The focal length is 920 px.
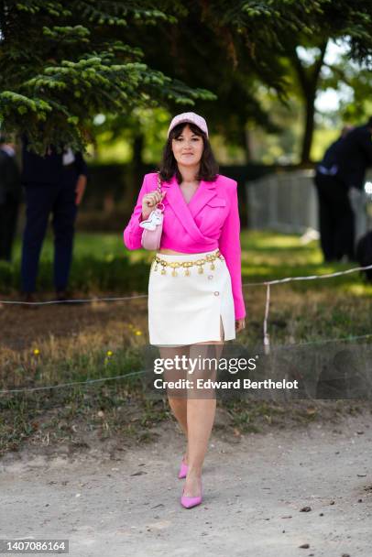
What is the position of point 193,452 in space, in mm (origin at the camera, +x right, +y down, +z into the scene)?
(40, 894, 4762)

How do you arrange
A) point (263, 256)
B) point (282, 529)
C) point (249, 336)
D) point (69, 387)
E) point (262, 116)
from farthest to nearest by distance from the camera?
point (262, 116), point (263, 256), point (249, 336), point (69, 387), point (282, 529)

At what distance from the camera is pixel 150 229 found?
15.1 feet

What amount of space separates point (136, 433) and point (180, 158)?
6.54 ft

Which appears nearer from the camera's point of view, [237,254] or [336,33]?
[237,254]

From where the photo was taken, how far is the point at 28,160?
8500 millimetres

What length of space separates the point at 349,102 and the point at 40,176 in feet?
48.3

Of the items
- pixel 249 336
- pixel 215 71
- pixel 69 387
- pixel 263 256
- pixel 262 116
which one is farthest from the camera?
pixel 262 116

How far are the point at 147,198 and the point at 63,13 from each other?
103 inches

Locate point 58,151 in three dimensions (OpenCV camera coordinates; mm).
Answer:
(-948, -942, 6863)

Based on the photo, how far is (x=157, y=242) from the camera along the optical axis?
4.65 m

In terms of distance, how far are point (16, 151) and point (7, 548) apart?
17.1m

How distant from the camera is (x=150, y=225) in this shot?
461 centimetres

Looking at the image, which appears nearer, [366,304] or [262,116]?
[366,304]

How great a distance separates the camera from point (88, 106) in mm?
6625

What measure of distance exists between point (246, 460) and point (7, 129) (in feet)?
9.16

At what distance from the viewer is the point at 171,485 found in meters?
5.32

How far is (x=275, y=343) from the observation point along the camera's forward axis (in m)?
7.08

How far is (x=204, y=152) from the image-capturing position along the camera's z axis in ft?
16.0

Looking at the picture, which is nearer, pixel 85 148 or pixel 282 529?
pixel 282 529

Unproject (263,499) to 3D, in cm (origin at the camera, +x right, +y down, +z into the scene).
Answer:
(41, 118, 494)

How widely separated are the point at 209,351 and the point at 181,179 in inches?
36.1

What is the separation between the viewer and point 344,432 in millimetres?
6277
